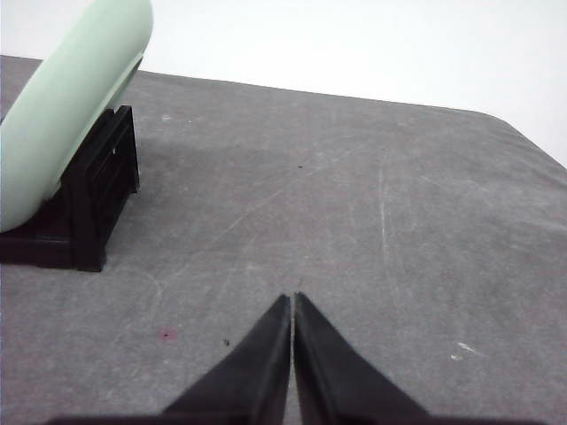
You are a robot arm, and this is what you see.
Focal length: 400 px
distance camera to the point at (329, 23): 0.64 metres
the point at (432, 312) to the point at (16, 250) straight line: 0.29 metres
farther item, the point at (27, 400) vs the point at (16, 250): the point at (16, 250)
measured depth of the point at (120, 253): 0.30 metres
